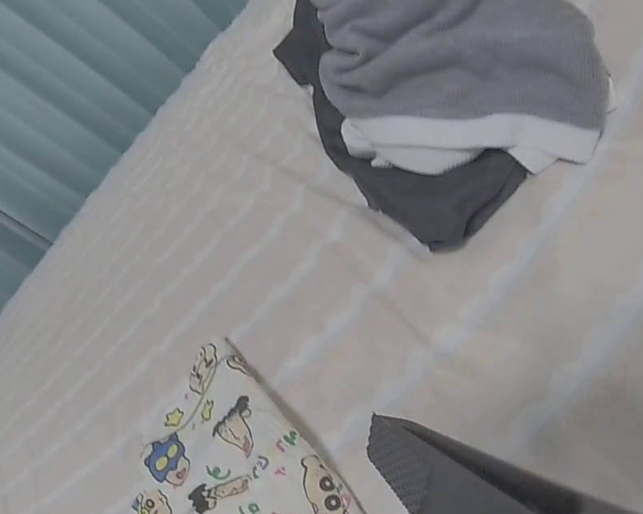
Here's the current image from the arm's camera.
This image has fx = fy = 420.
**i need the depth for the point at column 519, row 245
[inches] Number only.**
11.5

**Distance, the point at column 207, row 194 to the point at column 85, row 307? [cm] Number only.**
32.8

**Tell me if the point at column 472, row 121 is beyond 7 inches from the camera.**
yes

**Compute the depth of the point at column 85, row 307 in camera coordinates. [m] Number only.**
0.673

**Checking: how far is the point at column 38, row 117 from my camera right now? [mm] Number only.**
1064

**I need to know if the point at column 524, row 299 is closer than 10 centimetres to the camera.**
no

